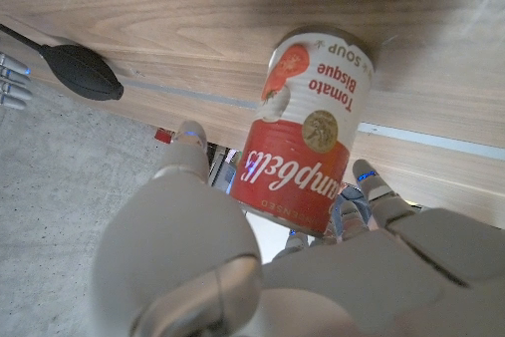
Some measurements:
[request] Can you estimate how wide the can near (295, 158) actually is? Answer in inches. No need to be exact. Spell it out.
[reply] two inches
